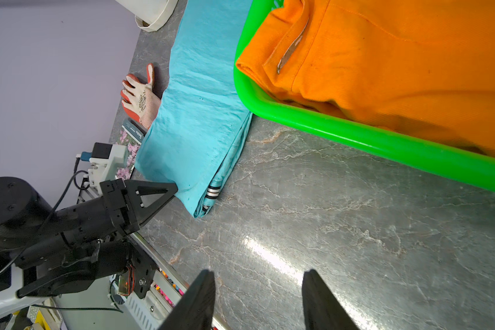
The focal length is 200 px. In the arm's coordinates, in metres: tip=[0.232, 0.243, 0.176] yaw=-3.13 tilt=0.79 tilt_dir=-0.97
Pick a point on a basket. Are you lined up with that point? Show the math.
Basket: pixel (369, 142)
Where the gripper would land, going straight down: (322, 240)
Gap right in the picture ≈ 0.055 m
Gap up in the picture ≈ 0.080 m
Picture right, in the arm's axes = (cos(yaw), sin(yaw)) = (cos(-3.13), sin(-3.13)) = (-1.000, -0.012)
Picture up, in the arm's axes = (-sin(yaw), cos(yaw)) = (0.012, -1.000)
Move = gap right × picture right + gap up × picture up = 0.055 × (-1.000, -0.012) + 0.080 × (0.012, -1.000) = (-0.054, -0.081) m
Target = tip + move = (0.232, 0.243) + (-0.054, -0.081) = (0.178, 0.162) m
Distance to move = √((-0.054)² + (-0.081)²) = 0.097 m
Lined up (within 0.02 m)? 0.097 ≥ 0.02, so no
